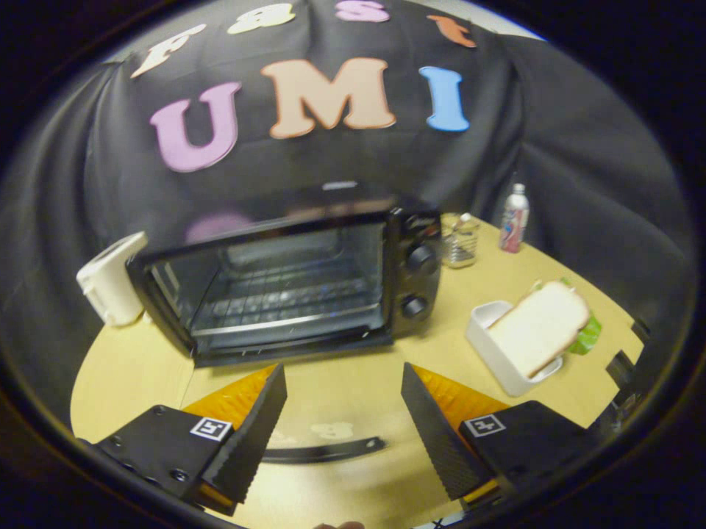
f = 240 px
What's the range from the camera to pixel [337, 343]? Tell me briefly.
Answer: Roughly 0.277 m from the viewpoint.
Can you tell me whether pixel [348, 108] or pixel [376, 418] is closer to the camera? Answer in a sentence.
Answer: Pixel [376, 418] is the nearer one.
distance from camera to the counter seen at [342, 397]? Answer in a sentence.
Answer: Its depth is about 0.229 m.
the depth at pixel [479, 271]? Tell me briefly.
Answer: Around 0.459 m.
Which has the larger depth value, pixel [486, 362] or pixel [455, 140]? Tell me briefly.
Answer: Pixel [455, 140], by depth.
